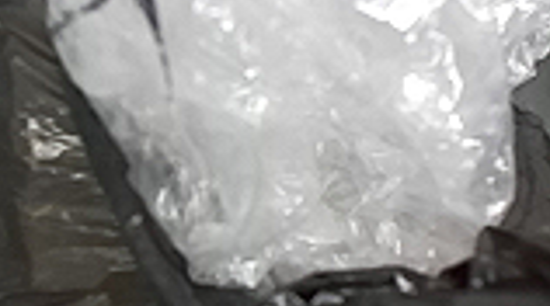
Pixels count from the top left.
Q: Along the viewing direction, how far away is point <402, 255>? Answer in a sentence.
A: It's 0.140 m away.
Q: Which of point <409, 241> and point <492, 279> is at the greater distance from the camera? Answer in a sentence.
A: Point <409, 241> is deeper.
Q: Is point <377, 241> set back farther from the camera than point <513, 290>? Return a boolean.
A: true
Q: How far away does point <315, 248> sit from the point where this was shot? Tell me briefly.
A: 0.145 m.
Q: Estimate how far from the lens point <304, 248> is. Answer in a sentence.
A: Point <304, 248> sits about 0.145 m away.
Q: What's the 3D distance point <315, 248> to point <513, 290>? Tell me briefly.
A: approx 0.074 m
